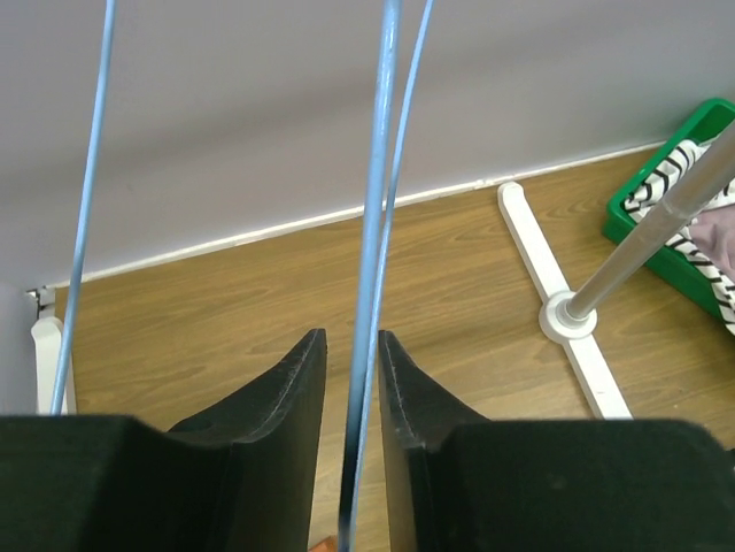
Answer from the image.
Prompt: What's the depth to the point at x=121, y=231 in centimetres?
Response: approximately 53 centimeters

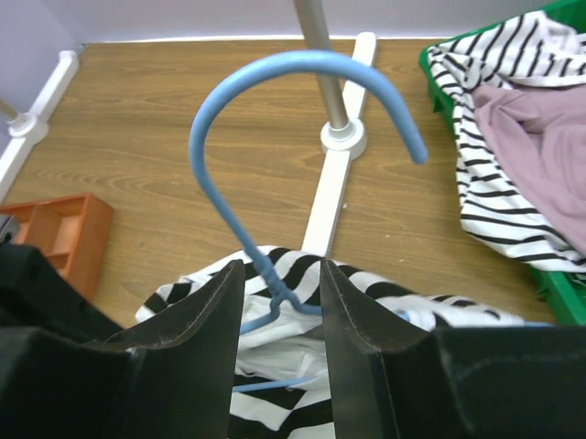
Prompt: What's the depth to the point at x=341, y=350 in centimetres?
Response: approximately 8 centimeters

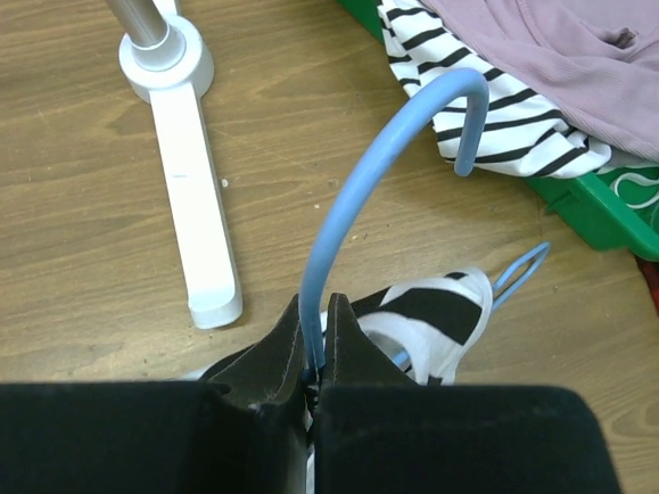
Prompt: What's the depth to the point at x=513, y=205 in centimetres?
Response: approximately 31 centimeters

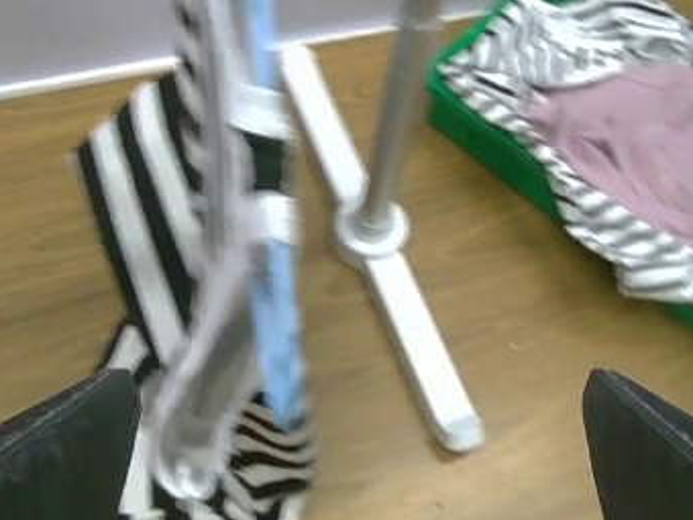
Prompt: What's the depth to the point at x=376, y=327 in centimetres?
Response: approximately 62 centimeters

